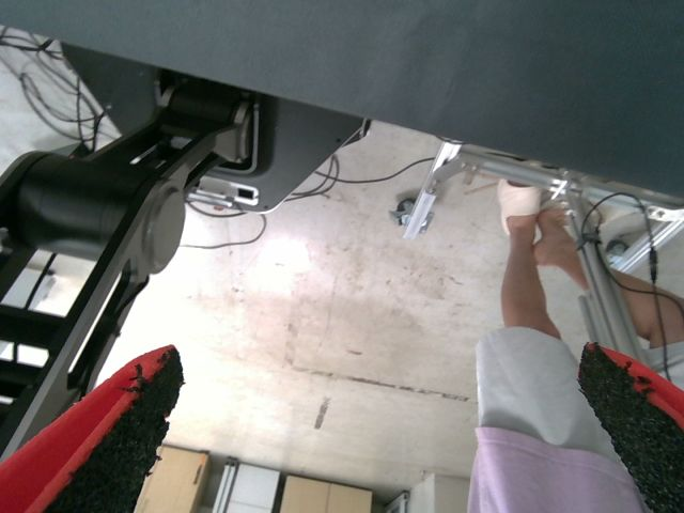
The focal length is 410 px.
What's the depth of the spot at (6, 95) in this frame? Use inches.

Around 50.6 inches.

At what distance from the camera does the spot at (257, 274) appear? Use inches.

Around 69.9 inches.

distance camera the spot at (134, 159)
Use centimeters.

Around 66.2 centimeters.

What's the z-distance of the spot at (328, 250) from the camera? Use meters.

Around 1.622 meters.

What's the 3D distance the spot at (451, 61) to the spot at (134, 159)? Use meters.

Around 0.632 meters.

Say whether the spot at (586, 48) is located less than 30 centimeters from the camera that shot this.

Yes.

